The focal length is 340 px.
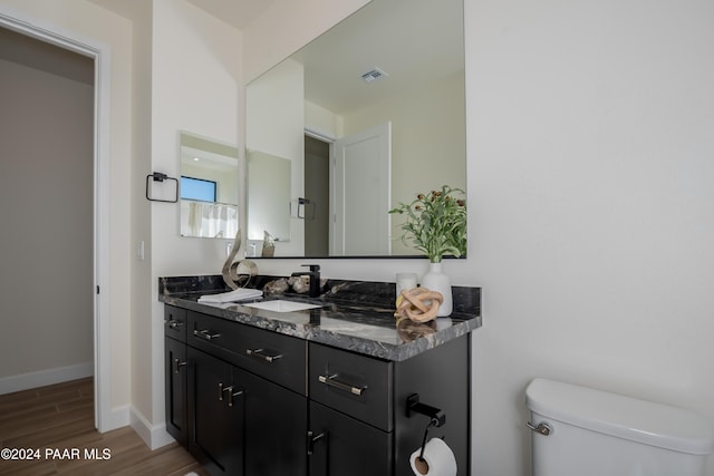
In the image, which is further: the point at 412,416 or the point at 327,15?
the point at 327,15

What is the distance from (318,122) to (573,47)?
1236mm

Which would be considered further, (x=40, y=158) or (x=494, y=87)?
(x=40, y=158)

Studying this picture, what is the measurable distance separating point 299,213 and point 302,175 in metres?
0.23

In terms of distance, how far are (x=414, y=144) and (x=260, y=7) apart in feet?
5.15

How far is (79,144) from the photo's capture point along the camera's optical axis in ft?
9.89

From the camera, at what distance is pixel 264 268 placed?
2.27 meters

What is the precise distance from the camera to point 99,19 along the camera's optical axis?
2.12 metres

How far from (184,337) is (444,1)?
198 cm

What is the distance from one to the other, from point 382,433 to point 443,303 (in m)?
0.49

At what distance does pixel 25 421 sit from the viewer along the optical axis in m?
2.17

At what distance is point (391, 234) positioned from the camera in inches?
60.2

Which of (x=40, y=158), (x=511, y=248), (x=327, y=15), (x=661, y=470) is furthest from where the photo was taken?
(x=40, y=158)

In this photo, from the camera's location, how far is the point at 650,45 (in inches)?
36.4

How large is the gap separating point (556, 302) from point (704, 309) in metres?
0.33

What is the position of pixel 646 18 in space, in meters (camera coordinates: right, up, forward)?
(0.80, 0.61, 0.93)

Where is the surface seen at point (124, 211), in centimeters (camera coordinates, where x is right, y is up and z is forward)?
(-152, 18, 220)

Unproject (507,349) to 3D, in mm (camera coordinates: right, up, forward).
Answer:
(518, -385, 1159)

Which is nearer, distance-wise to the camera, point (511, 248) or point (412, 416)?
point (412, 416)

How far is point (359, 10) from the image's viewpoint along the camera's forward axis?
63.6 inches

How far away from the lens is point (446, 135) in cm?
137

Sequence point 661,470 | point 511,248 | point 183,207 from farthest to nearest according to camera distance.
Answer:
point 183,207, point 511,248, point 661,470

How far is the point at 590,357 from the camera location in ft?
3.26
